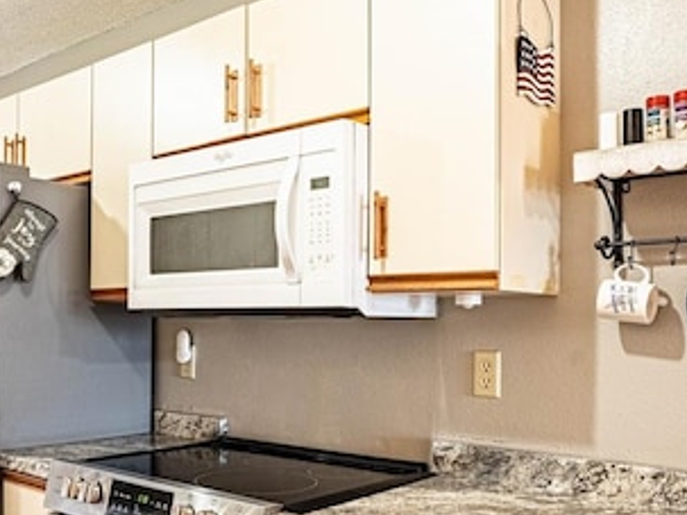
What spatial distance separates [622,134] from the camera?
5.84 ft

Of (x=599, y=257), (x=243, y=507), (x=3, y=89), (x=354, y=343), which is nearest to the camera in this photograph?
(x=243, y=507)

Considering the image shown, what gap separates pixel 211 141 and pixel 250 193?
0.94ft

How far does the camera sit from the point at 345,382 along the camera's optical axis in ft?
7.69

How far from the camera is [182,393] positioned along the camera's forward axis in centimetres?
276

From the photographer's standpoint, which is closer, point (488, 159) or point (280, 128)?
point (488, 159)

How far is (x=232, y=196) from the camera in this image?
2.08 m

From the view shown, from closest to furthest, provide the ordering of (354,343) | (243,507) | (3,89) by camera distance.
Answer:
(243,507) < (354,343) < (3,89)

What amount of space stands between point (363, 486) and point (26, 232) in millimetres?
1272

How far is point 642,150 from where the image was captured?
5.61ft

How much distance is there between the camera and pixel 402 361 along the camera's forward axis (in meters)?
2.23

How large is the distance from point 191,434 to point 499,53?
1586 millimetres

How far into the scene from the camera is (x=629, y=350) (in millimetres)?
1876

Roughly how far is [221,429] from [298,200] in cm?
102

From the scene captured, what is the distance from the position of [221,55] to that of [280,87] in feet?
0.82

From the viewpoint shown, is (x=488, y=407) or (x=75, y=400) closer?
(x=488, y=407)

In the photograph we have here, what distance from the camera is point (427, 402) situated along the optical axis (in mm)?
2174

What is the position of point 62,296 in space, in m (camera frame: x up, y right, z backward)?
(-0.12, -0.89, -2.50)

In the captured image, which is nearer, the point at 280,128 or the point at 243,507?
the point at 243,507

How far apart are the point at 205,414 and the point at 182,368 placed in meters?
0.19

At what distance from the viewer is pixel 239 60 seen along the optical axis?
2.21 meters

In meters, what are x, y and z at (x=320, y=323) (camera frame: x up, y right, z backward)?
(-0.20, -0.07, -2.42)

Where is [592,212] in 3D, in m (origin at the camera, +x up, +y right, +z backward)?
(0.10, 0.56, -1.95)
